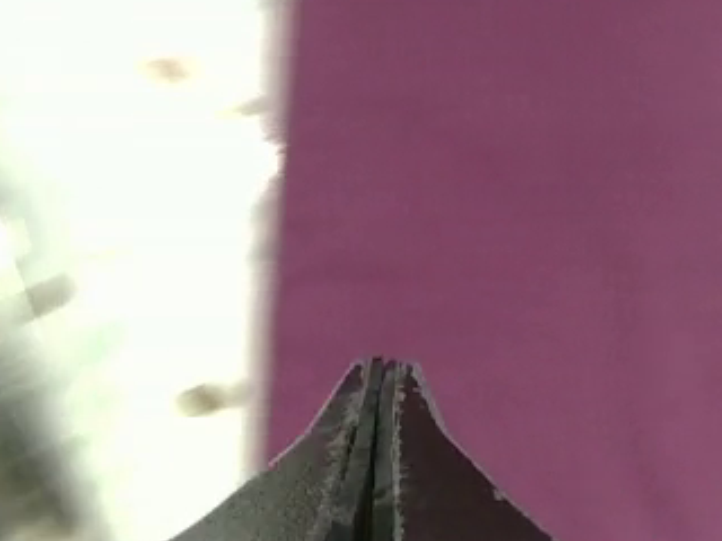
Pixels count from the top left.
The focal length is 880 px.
Looking through the camera, the point at 23,226 is about 0.268m away.
The camera sees the point at 23,348 at a depth of 0.283m.
The point at 472,237 and the point at 287,100 sit about 0.083m from each other.
